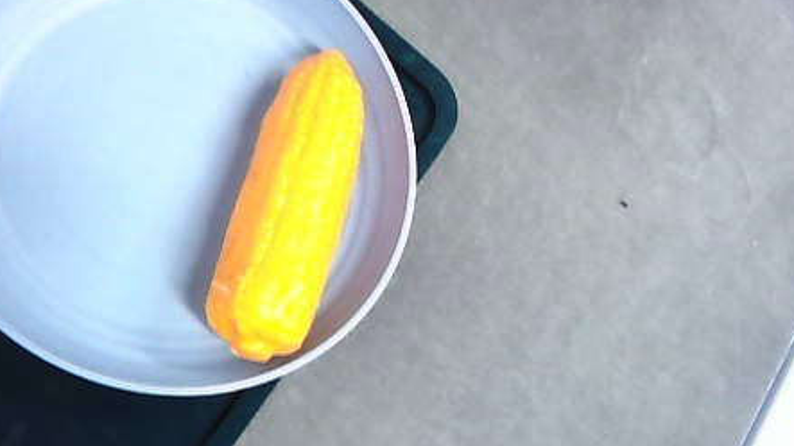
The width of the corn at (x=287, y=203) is 46 mm.
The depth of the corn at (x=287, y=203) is 327 mm.
